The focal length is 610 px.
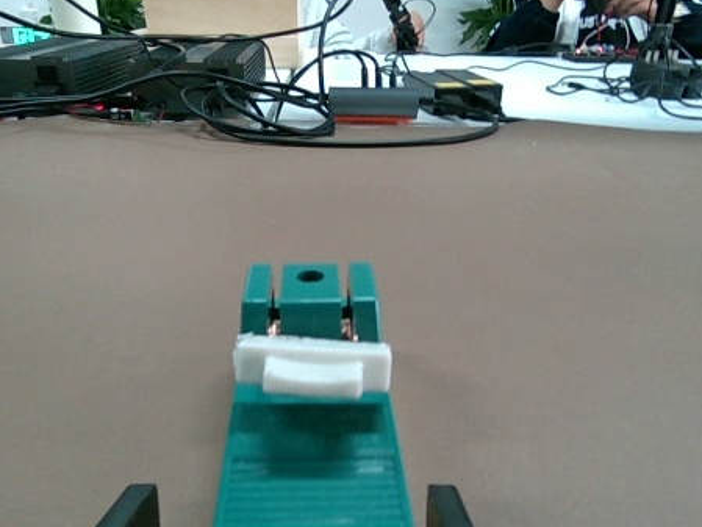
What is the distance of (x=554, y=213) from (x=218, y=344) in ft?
0.800

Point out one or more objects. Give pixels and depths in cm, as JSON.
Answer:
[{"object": "white handle", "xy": [311, 365], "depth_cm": 14.4}, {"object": "switch", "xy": [315, 468], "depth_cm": 13.9}]

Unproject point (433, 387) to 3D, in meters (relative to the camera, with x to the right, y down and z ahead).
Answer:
(0.030, 0.045, 0.219)

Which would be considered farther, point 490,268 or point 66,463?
point 490,268

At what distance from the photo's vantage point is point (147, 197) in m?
0.405

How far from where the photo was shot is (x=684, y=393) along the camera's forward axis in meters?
0.218

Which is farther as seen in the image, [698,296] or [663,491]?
[698,296]

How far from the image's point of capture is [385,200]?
407mm

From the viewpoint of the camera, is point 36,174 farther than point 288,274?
Yes

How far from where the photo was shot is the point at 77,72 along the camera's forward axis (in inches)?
25.61

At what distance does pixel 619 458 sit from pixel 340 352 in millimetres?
103

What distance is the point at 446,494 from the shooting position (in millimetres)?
143

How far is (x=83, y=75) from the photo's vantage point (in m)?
0.657

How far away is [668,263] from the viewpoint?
0.324 metres

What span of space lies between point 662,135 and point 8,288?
57.6cm

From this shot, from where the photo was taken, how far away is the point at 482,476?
0.178m

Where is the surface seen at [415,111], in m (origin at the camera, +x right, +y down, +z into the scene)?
(0.067, -0.158, 0.650)

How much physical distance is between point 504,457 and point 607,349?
85 mm
